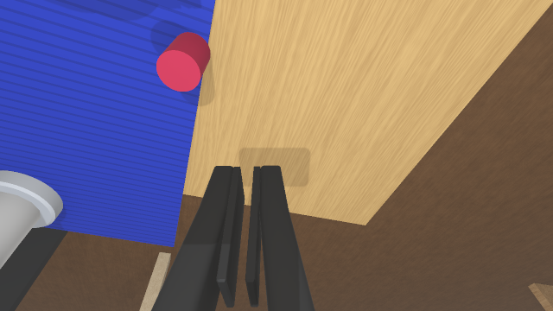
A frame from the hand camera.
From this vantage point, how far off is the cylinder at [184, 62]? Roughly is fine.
It's roughly 19 centimetres from the lens.

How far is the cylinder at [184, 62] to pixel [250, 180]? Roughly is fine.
They're about 18 centimetres apart.

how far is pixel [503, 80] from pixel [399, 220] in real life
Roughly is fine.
About 94 centimetres apart.

